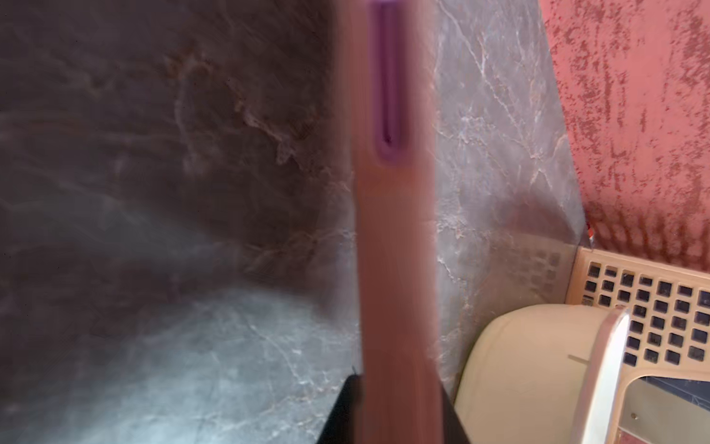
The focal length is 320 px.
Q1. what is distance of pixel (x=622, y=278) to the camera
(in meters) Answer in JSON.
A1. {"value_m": 0.416}

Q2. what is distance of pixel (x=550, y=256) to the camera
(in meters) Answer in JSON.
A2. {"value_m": 0.354}

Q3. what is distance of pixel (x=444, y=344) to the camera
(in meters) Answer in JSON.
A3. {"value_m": 0.202}

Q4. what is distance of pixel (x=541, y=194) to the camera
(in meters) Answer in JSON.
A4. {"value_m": 0.296}

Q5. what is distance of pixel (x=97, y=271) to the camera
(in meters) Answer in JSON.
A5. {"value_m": 0.079}

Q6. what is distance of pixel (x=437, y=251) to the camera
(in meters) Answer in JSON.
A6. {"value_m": 0.178}

